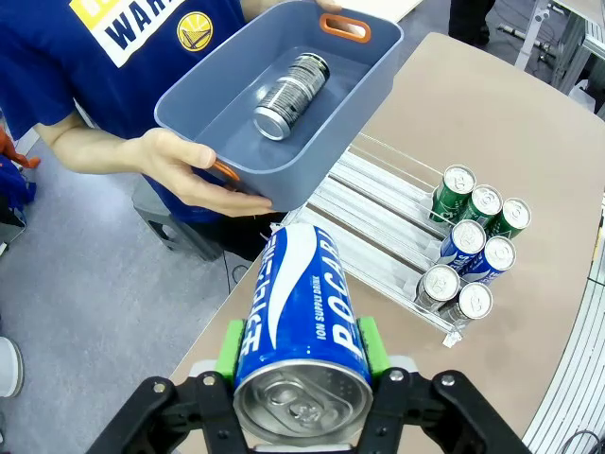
The front-to-back separation from pixel <459, 293> back to pixel <364, 276> is 15 cm.
The front-to-back separation from pixel <181, 174> back to pixel <236, 59> is 7 cm.
The front-to-back separation from pixel <346, 355> back to pixel <282, 240> is 8 cm.
Pixel <236, 59> and pixel <553, 21> sit about 339 cm from each other.
The direct distance between pixel <364, 276> and pixel <459, 293> works out to 19 cm.
Measured from the camera, pixel <553, 21> is 209 cm away.
